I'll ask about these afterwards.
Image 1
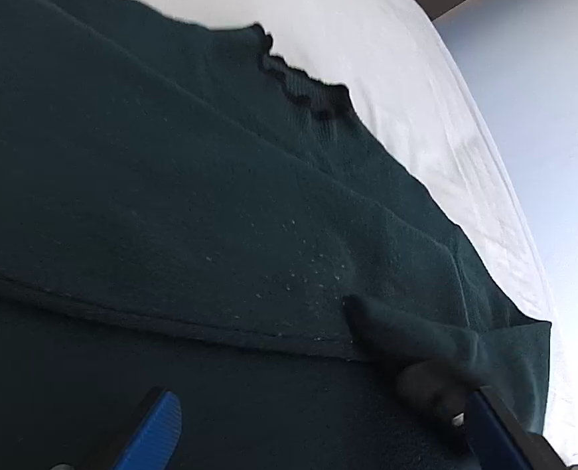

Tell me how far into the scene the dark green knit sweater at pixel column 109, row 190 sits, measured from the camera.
Roughly 131 millimeters
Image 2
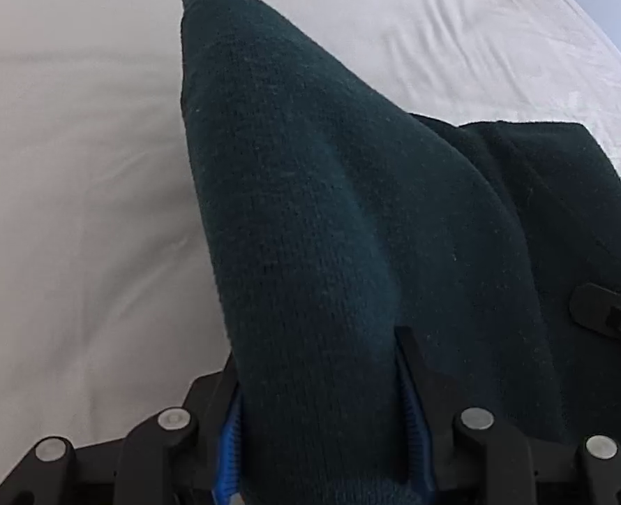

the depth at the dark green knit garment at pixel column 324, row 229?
Roughly 105 millimeters
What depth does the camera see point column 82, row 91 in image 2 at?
Roughly 223 millimeters
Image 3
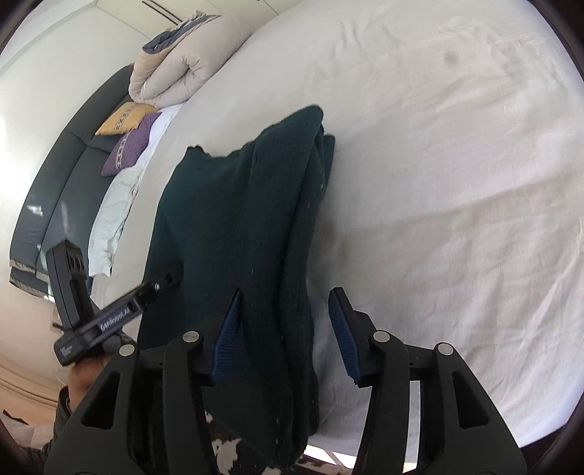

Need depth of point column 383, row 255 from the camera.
Roughly 143 millimeters
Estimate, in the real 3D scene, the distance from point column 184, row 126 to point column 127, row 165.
Roughly 563 millimeters
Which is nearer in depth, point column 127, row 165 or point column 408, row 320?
Point column 408, row 320
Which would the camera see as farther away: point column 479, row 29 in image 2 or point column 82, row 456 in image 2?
Point column 479, row 29 in image 2
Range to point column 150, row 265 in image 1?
Roughly 133 millimeters
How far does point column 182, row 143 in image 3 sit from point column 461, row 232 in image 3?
Roughly 769 millimeters
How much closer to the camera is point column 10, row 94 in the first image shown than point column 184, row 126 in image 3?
620 millimeters
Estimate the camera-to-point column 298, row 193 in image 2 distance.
Roughly 106 millimeters
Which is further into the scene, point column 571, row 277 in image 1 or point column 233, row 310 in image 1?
Point column 571, row 277 in image 1
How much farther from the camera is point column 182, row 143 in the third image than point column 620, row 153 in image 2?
266 millimeters
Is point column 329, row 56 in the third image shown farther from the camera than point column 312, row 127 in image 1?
Yes
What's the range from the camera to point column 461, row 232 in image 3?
Roughly 115 millimeters
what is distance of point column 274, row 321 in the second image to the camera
Roughly 96 millimeters
